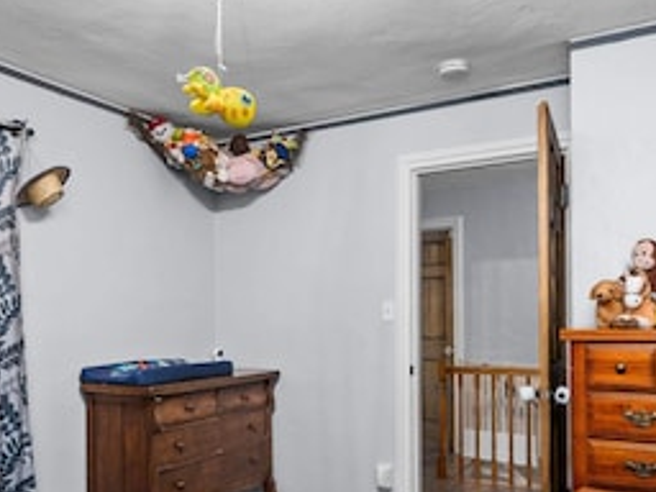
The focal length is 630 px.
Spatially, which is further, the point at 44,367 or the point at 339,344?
the point at 339,344

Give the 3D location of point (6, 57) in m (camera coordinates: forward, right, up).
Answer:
(2.78, -1.43, 0.82)

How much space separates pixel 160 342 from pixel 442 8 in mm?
2265

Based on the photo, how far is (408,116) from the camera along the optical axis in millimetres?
3557

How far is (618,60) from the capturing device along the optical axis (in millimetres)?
2678

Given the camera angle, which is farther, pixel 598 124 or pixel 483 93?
pixel 483 93

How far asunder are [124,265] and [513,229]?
128 inches

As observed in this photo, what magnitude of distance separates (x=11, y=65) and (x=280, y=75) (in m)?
1.22

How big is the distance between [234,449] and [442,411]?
2.17m

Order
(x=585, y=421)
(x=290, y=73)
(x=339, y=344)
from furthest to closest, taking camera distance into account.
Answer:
(x=339, y=344) → (x=290, y=73) → (x=585, y=421)

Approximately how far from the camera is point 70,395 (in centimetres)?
298

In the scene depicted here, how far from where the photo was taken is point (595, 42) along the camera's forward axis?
2.72 metres

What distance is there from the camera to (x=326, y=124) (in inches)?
148

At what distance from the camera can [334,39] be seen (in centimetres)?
270

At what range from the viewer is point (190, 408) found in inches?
120

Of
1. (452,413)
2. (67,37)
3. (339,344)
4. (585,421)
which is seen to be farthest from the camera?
(452,413)

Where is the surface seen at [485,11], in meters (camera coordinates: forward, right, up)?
(2.51, 0.58, 0.86)

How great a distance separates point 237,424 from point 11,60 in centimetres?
210

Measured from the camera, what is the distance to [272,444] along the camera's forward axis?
3.70m

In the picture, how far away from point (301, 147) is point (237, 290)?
0.97 m

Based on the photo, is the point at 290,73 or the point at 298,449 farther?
the point at 298,449

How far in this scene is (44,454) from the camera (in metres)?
2.81

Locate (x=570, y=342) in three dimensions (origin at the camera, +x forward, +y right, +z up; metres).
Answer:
(2.18, 0.81, -0.34)
